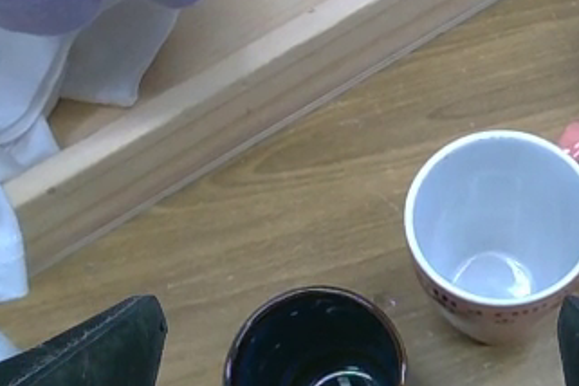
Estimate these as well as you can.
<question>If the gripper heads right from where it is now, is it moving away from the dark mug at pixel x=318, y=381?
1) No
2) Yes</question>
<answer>2</answer>
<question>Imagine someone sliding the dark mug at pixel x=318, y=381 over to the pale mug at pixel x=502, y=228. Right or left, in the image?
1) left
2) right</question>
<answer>2</answer>
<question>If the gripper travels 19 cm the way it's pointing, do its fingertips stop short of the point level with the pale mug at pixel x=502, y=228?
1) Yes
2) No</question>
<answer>2</answer>
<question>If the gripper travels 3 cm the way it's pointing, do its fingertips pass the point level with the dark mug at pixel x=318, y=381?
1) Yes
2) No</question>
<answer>2</answer>
